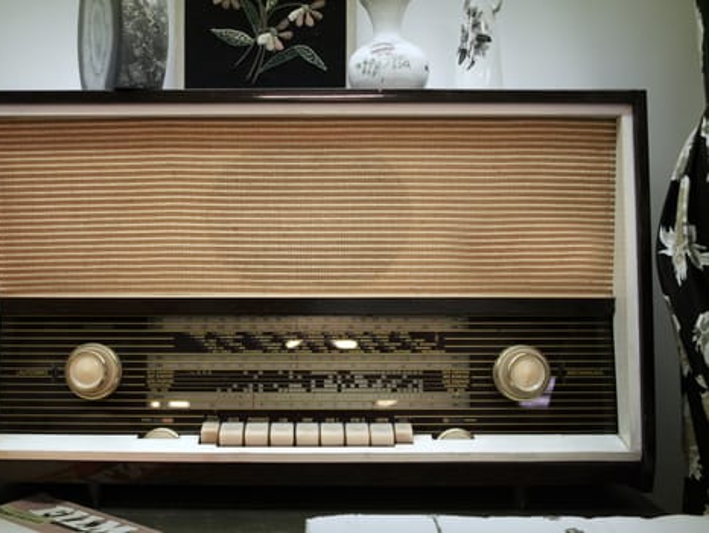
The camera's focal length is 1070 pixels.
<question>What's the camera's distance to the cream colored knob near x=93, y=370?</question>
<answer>The cream colored knob near x=93, y=370 sits about 92.5 cm away.</answer>
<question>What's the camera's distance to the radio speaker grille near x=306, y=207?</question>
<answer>The radio speaker grille near x=306, y=207 sits about 94.3 cm away.</answer>
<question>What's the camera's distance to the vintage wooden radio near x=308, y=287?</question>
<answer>The vintage wooden radio near x=308, y=287 sits about 93.9 cm away.</answer>
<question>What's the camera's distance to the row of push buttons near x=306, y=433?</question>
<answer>The row of push buttons near x=306, y=433 sits about 92.1 cm away.</answer>
